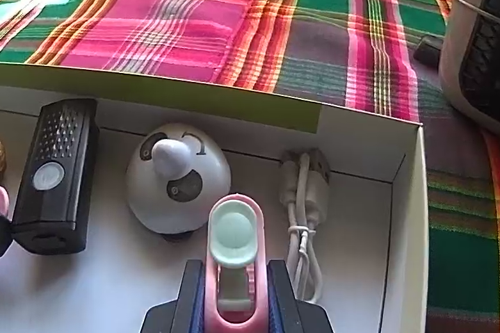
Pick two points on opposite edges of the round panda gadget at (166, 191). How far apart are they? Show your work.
True size ≈ 3.9 cm
Edge pixels: (142, 223), (208, 136)
Apparent size = √((208 - 142)² + (223 - 136)²) = 109 px
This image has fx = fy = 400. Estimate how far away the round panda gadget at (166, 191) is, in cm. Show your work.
Depth = focal length · true size / apparent size = 400 · 3.9 / 109 = 14.3 cm
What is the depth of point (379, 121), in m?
0.13
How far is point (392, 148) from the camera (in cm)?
13.9
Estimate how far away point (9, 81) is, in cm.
17.2
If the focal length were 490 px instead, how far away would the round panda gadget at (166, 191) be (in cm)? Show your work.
Depth = focal length · true size / apparent size = 490 · 3.9 / 109 = 17.5 cm
